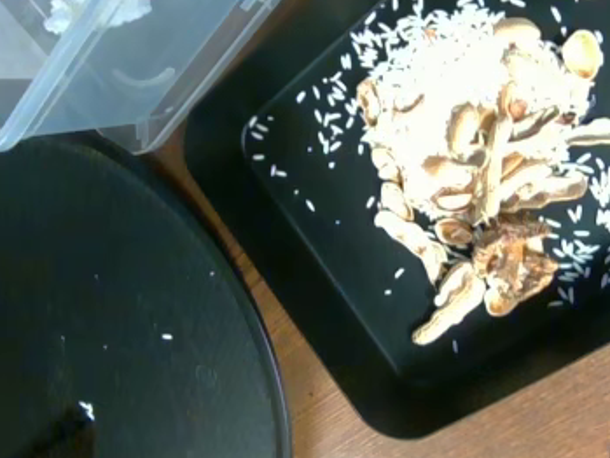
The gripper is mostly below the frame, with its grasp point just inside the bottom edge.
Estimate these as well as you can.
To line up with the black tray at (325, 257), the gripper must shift left.
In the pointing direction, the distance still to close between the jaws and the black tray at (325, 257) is 19.4 cm.
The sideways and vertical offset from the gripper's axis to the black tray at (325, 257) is 1.4 cm left and 6.5 cm down.
